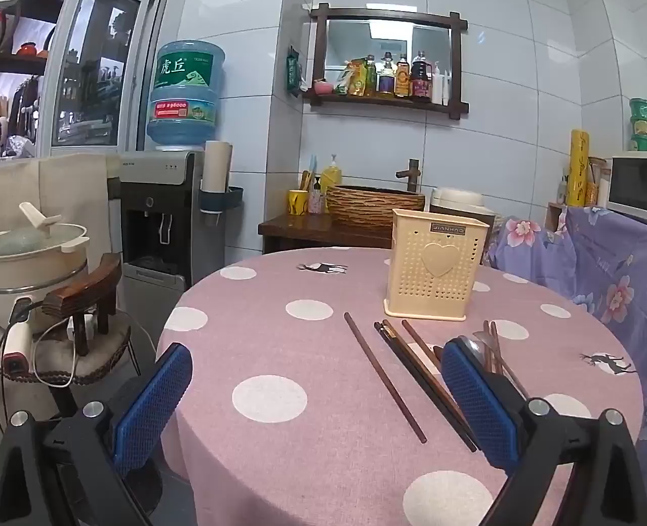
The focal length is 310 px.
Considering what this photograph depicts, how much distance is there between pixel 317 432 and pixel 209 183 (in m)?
0.87

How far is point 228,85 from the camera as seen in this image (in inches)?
40.35

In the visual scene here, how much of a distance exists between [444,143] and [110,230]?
4.788 ft

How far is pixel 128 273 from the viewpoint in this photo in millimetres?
997

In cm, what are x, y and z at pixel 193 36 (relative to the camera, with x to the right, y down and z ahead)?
(-55.5, -97.3, 98.5)

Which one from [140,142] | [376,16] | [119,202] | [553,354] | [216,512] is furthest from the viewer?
[376,16]

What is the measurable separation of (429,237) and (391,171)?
1056 mm

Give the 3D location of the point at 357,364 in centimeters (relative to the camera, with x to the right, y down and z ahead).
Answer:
(3.9, 11.4, 33.6)

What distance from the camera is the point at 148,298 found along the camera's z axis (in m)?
1.01

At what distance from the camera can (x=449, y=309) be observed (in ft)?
1.48

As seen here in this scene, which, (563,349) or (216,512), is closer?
(216,512)

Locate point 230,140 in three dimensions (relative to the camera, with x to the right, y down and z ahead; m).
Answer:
(-0.357, -0.466, 1.088)

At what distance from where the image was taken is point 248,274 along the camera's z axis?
0.59 metres

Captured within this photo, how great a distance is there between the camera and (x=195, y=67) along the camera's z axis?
32.35 inches

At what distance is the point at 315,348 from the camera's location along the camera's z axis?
0.36 meters

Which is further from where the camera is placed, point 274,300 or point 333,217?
point 333,217

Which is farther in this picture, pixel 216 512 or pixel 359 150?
pixel 359 150

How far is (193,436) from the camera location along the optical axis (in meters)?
0.21

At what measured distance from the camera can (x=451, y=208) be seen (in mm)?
920

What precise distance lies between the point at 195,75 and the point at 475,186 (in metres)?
1.27

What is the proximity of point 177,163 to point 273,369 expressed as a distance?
2.571 feet

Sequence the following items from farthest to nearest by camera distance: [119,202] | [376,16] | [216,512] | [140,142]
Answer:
[376,16] → [140,142] → [119,202] → [216,512]

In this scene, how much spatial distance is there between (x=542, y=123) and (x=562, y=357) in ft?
4.52
